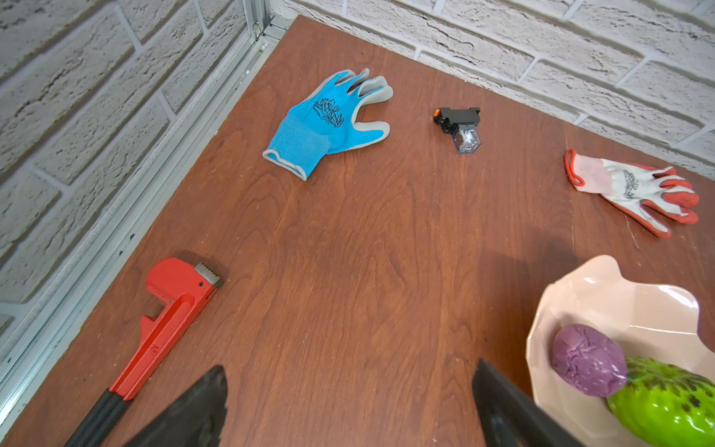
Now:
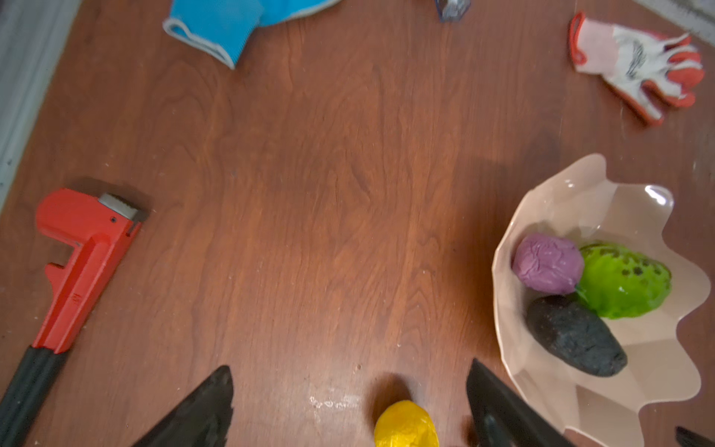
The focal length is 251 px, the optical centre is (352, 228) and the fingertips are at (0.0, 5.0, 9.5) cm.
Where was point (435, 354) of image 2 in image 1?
out of view
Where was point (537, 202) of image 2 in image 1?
[561, 296]
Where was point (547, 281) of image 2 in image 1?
[588, 378]
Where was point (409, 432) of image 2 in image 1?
out of view
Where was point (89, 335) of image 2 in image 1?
[151, 387]
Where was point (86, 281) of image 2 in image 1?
[166, 334]
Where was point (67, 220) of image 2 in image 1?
[168, 281]
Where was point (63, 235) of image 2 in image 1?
[162, 293]
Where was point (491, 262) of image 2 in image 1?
[524, 354]
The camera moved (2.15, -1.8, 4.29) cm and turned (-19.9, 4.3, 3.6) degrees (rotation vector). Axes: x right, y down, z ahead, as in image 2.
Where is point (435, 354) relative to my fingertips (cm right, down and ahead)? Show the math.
In image 1: out of view, so can't triangulate
Estimated depth ≈ 26.4 cm
Right of the camera ≈ 8.7 cm
Down from the camera ≈ 12.3 cm
From the fingertips = (right, down, depth) - fingertips = (8.7, 12.3, 26.4) - (0.0, 5.0, 9.5) = (8.7, 7.3, 16.9) cm
Between the fingers? no
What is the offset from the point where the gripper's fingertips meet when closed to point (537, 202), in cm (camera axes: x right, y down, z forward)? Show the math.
In image 1: (561, 296)
Lens distortion: small, but non-square pixels can throw off triangulation
Estimated depth ≈ 25.8 cm
Right of the camera ≈ 19.1 cm
Down from the camera ≈ -2.5 cm
From the fingertips = (right, down, depth) - fingertips = (19.1, -2.5, 25.8) - (0.0, 5.0, 9.5) = (19.1, -7.5, 16.3) cm
Between the fingers? no
